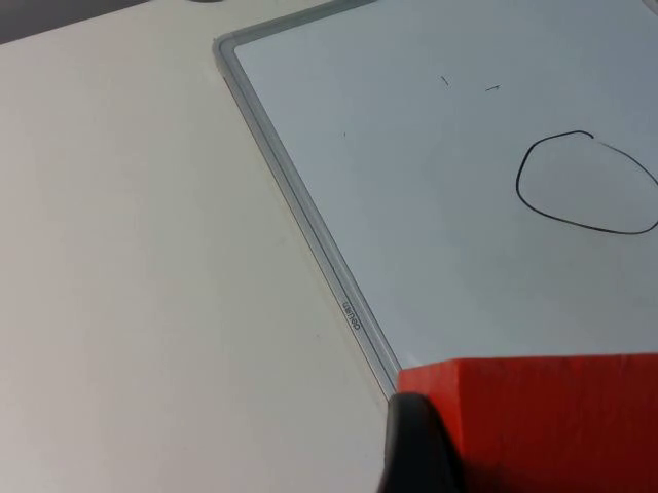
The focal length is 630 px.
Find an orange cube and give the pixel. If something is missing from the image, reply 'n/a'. <555, 421>
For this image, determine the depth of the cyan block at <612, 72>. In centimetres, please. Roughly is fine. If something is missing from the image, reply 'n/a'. n/a
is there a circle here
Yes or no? Yes
